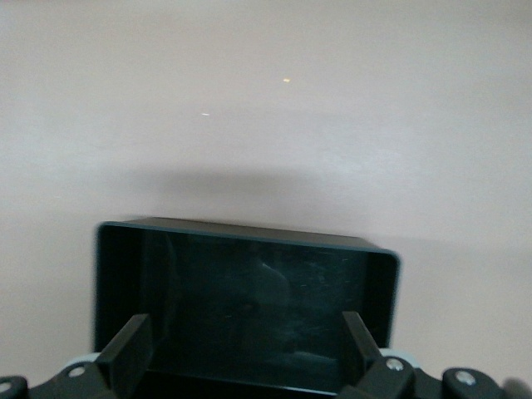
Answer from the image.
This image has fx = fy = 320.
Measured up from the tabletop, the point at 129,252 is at 31 mm.
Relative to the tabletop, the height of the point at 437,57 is 0 mm.
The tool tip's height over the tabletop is 267 mm.
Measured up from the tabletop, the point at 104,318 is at 81 mm.
